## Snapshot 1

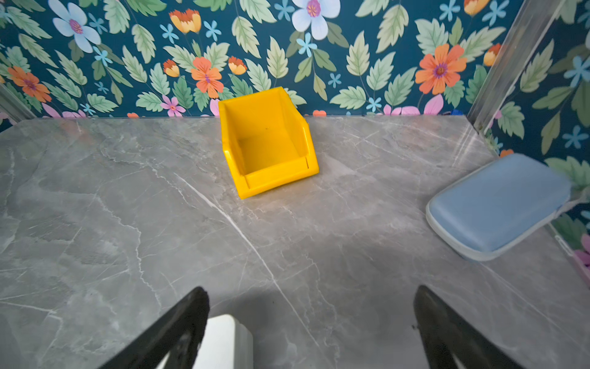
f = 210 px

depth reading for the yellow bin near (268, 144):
0.40 m
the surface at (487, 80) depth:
0.38 m
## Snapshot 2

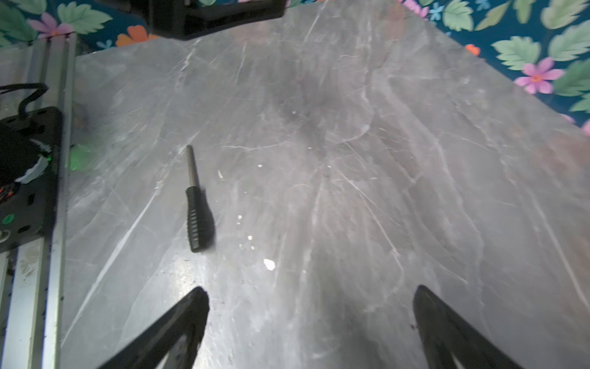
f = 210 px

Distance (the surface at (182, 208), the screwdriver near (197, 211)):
0.03 m
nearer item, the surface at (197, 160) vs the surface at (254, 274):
the surface at (254, 274)
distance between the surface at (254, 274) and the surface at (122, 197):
0.19 m
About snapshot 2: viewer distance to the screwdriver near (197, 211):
0.23 m
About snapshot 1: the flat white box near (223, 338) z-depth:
0.16 m
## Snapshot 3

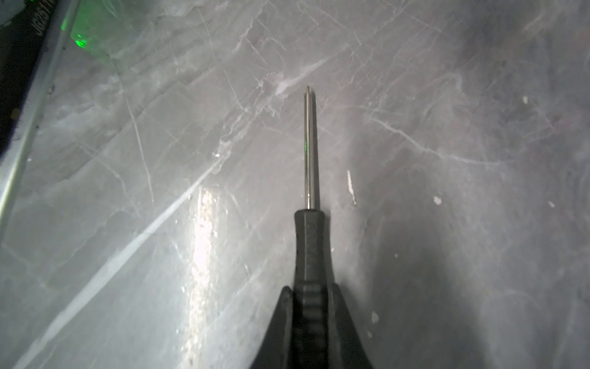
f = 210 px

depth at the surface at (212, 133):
0.12 m
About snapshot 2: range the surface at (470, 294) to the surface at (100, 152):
0.47 m
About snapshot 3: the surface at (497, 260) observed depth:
0.11 m
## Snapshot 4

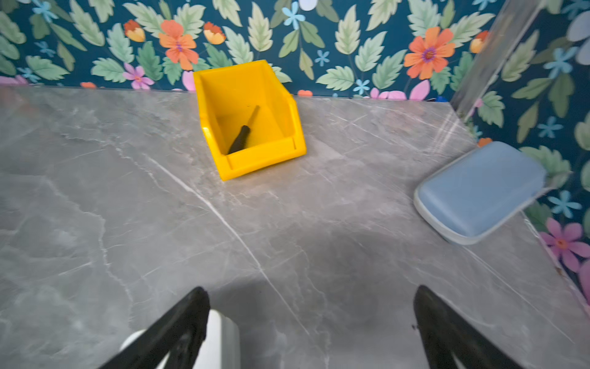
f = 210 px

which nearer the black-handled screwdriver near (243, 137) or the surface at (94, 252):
the surface at (94, 252)
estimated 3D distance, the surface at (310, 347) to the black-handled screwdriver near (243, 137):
0.27 m
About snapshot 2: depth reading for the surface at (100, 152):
0.28 m
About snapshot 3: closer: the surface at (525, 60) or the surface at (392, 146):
the surface at (392, 146)
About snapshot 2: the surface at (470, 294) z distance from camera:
0.21 m
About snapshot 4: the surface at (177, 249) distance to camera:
0.23 m
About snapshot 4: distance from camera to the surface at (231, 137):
0.35 m
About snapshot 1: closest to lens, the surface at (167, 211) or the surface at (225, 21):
the surface at (167, 211)
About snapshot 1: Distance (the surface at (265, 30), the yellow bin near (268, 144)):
0.19 m
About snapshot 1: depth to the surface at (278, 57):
0.41 m
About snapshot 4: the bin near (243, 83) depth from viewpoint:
0.35 m
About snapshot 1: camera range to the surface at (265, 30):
0.38 m
